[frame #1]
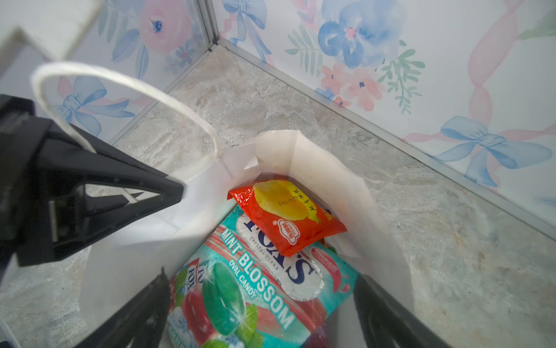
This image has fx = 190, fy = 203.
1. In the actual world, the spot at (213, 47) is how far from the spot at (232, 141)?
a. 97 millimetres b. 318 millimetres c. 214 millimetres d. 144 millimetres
b
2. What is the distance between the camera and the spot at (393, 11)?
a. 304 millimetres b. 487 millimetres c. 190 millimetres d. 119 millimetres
a
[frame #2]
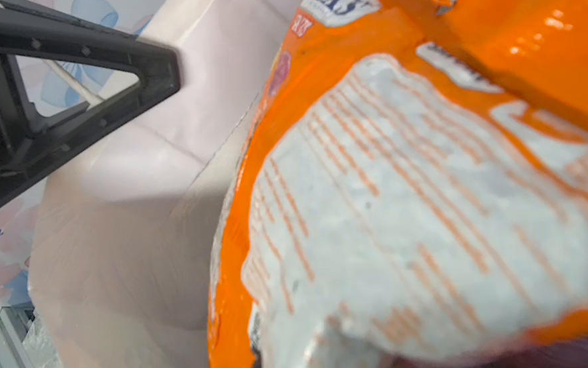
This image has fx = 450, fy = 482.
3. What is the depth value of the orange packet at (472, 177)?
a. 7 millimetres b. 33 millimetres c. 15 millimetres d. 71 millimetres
d
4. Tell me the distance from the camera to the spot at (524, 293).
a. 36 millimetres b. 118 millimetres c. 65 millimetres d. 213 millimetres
c
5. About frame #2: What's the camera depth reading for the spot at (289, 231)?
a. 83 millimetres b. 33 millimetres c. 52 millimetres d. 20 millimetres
a
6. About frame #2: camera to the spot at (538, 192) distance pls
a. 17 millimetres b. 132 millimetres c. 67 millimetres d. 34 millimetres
c
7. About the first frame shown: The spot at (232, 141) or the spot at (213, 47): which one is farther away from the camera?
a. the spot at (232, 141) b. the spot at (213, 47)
b
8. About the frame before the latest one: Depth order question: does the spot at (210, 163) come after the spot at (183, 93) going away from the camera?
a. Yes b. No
b
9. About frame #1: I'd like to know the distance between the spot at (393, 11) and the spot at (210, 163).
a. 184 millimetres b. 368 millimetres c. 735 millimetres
b
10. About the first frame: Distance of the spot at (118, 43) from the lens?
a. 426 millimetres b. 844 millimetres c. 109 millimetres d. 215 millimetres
a
